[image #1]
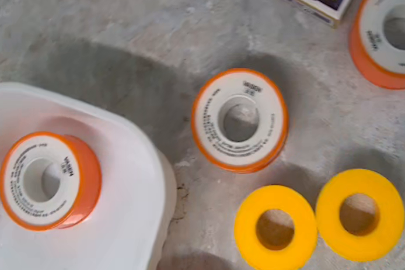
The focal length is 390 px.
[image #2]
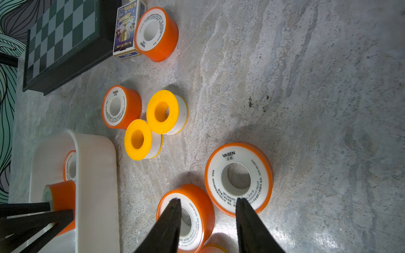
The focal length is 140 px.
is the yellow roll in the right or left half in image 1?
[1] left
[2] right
2
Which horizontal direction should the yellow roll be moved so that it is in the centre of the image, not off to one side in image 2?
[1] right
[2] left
1
